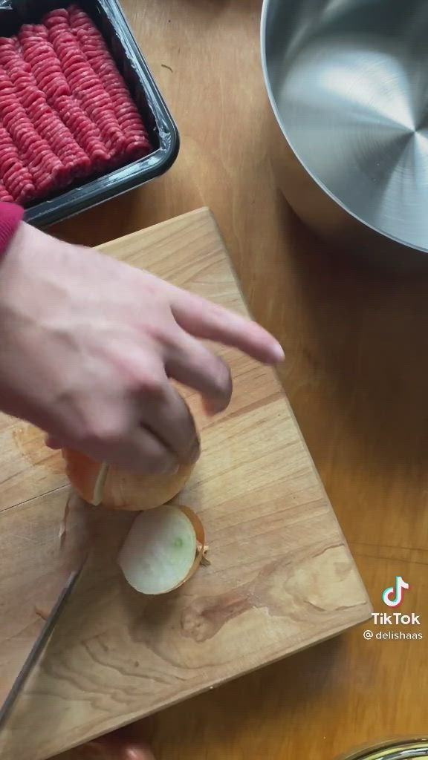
the white onion flesh at 158,550 width estimate: 4.6 cm.
viewer distance to the halved onion at 120,483: 59.1 cm.
